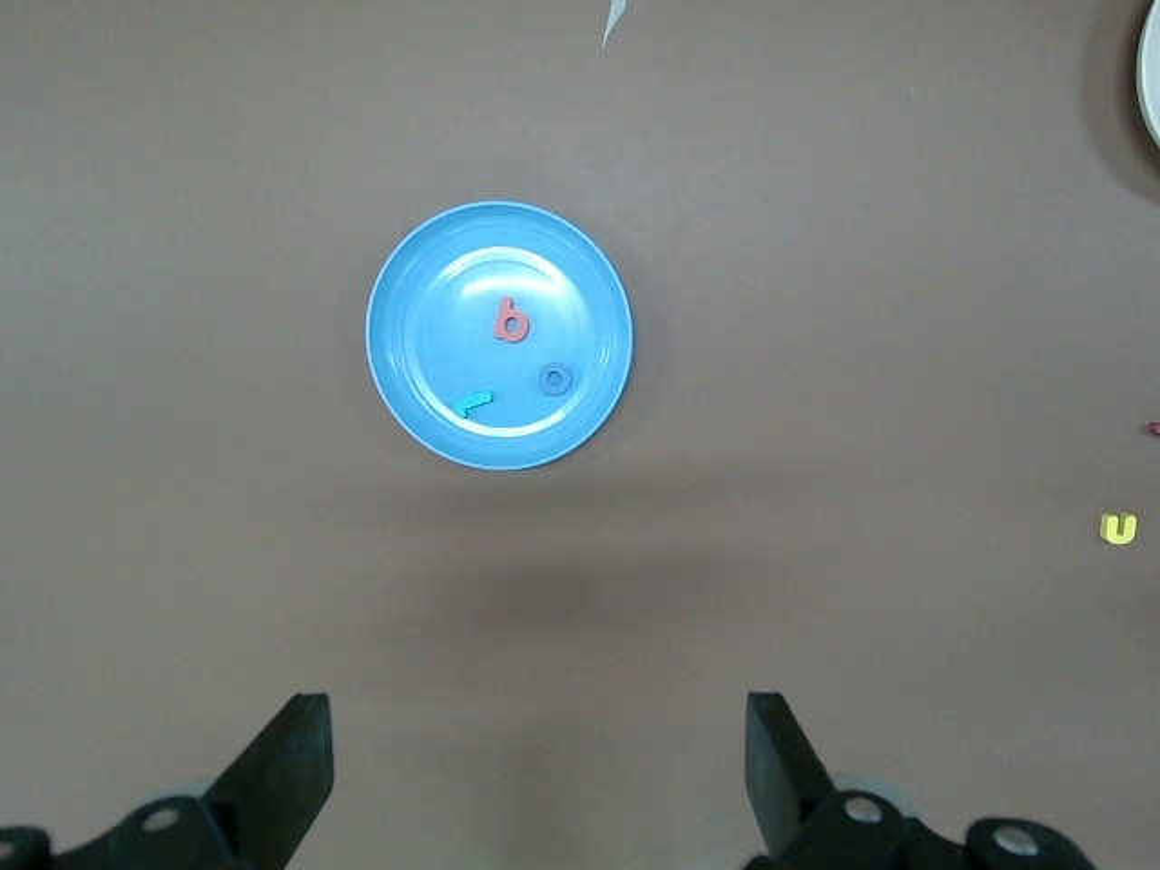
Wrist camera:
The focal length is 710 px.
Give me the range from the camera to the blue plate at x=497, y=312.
0.533 metres, roughly.

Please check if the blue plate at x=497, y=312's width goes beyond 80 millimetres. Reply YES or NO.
YES

